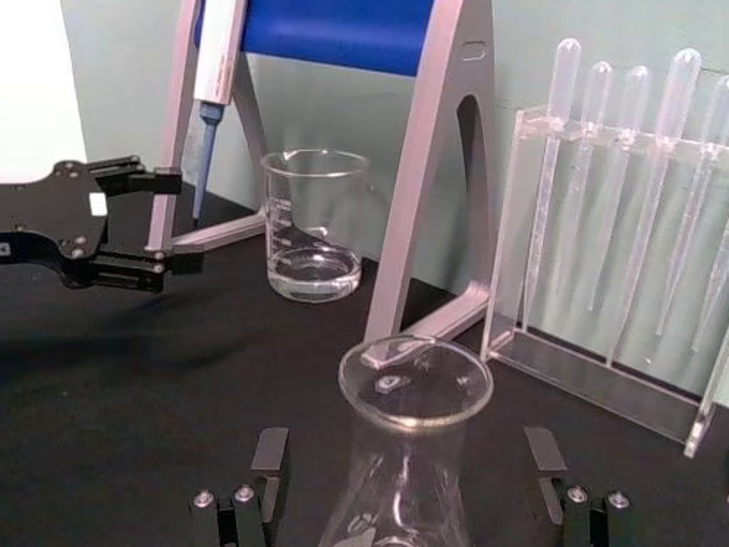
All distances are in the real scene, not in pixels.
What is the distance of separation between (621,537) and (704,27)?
13.06 inches

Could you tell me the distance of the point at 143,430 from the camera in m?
0.358

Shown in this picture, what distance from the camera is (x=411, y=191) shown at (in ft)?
1.220

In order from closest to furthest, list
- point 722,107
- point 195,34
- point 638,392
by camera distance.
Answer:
point 722,107
point 638,392
point 195,34

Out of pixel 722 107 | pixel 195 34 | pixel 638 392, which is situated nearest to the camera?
pixel 722 107

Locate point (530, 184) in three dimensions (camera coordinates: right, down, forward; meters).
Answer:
(0.113, -0.061, 0.391)

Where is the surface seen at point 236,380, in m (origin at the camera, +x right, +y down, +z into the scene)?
(-0.088, 0.074, 0.404)

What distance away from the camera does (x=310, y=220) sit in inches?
18.81

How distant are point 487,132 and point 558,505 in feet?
1.027

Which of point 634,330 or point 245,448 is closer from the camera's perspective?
point 245,448

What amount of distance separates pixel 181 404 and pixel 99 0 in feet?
2.264

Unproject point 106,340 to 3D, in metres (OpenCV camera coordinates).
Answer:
(-0.195, 0.051, 0.441)

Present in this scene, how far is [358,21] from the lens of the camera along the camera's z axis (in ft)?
1.302

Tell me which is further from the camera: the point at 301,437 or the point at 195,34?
the point at 195,34

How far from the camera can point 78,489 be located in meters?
0.316

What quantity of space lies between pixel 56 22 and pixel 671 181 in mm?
917

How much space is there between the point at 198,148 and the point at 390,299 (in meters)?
0.328

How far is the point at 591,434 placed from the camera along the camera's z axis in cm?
36.5

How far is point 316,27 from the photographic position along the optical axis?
422 millimetres

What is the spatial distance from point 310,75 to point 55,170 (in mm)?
304

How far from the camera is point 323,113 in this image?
0.593 meters

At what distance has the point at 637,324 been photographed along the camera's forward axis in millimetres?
423
